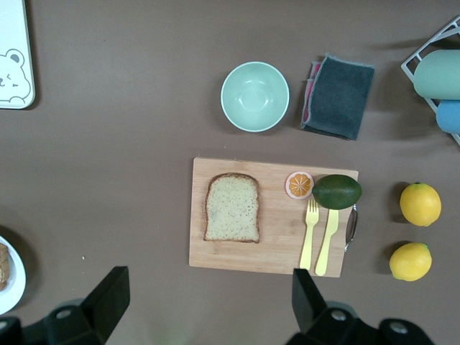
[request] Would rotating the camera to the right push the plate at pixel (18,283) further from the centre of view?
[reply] yes
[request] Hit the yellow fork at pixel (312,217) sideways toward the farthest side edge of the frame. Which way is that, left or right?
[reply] left
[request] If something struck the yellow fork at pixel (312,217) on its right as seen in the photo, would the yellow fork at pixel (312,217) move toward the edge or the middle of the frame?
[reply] the middle
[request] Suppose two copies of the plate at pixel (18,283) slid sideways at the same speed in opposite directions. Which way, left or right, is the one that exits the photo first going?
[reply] left
